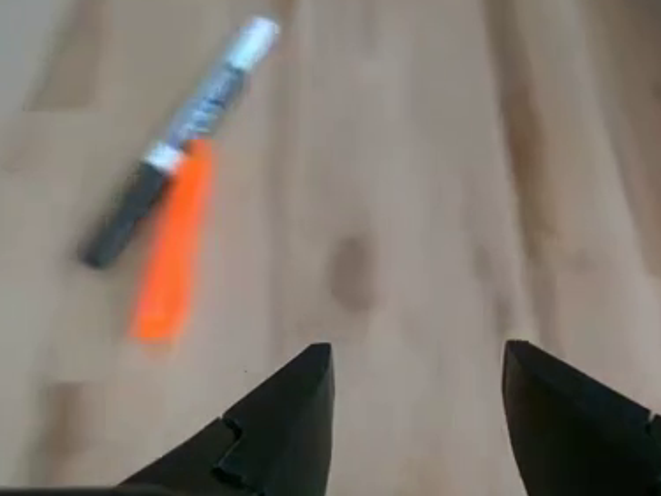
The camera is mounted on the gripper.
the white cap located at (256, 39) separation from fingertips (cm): 20.4
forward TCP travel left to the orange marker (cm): 10.3
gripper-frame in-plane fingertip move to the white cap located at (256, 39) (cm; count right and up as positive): (-6.4, 6.0)
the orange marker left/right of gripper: left
